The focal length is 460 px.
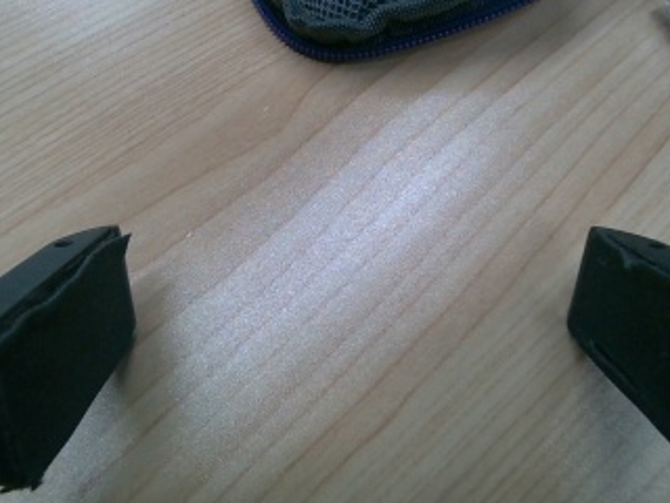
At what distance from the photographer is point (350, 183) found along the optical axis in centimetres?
11.1

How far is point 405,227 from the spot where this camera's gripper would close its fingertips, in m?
0.013

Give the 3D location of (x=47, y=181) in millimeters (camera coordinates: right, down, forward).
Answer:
(-71, -17, 109)

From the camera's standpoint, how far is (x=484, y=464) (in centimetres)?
8.9

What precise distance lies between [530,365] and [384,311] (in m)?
0.033

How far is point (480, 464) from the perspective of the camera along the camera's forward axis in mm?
89

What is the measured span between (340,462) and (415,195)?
6.2 centimetres

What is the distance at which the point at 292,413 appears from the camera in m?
0.091

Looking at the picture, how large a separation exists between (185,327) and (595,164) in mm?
107

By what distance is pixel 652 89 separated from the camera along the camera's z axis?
0.126 metres

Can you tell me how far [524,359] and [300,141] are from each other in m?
0.073

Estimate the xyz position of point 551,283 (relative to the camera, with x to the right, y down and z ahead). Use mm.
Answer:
(49, 7, 103)

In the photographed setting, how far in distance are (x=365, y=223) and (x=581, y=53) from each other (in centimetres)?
8.3

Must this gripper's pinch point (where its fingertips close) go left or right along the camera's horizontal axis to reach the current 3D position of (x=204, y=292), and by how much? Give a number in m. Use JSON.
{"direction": "left", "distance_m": 0.036}

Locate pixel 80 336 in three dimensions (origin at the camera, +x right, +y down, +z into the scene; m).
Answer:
(-0.040, 0.013, 0.070)

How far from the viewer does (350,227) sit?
107mm

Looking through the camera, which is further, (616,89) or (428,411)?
(616,89)

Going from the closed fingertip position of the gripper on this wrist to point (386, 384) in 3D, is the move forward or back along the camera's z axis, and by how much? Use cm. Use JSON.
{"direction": "back", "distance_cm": 1.8}

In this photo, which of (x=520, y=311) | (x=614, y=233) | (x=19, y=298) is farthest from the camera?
(x=520, y=311)

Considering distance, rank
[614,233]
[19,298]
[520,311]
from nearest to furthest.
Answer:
[19,298], [614,233], [520,311]

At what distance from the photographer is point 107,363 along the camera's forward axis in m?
0.077

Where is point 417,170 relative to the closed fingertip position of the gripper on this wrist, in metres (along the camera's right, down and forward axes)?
(0.014, -0.022, 0.002)

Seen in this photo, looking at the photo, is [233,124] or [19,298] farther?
[233,124]

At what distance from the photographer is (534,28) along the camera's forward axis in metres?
0.134

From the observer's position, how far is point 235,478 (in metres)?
0.086

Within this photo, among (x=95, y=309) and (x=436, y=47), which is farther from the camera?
(x=436, y=47)

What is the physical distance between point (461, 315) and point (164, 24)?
0.376 feet
